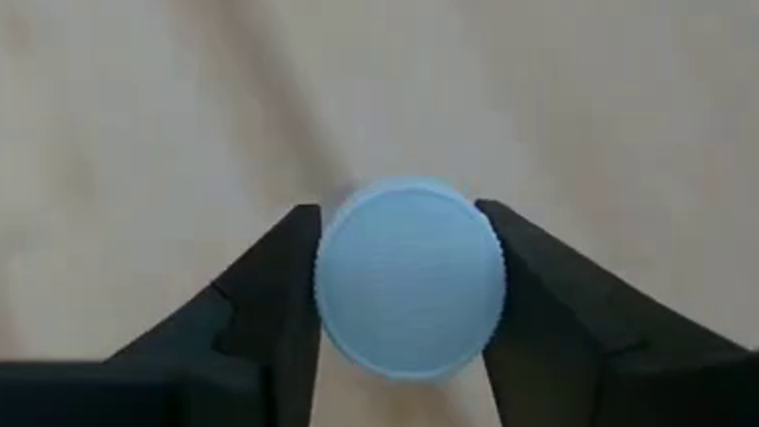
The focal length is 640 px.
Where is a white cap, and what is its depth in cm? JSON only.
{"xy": [408, 275], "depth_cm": 8.3}
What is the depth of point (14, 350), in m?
0.218
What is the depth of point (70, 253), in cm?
22.4
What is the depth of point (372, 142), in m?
0.186
